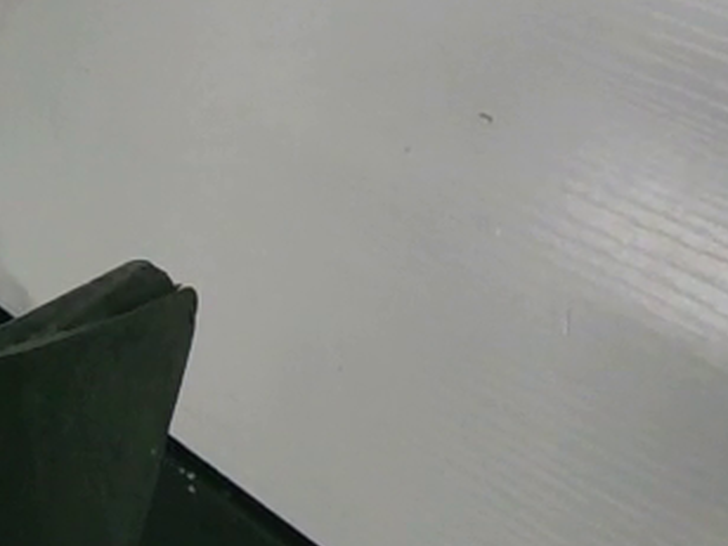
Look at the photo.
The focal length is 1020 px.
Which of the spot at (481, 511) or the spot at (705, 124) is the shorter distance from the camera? the spot at (705, 124)
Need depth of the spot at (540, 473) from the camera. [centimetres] 26.9 cm
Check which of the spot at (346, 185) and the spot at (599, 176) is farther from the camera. the spot at (346, 185)
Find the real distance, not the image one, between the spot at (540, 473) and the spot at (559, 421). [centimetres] 1.6 cm
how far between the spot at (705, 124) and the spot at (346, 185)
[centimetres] 11.3 cm
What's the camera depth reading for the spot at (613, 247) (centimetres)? 24.5 cm
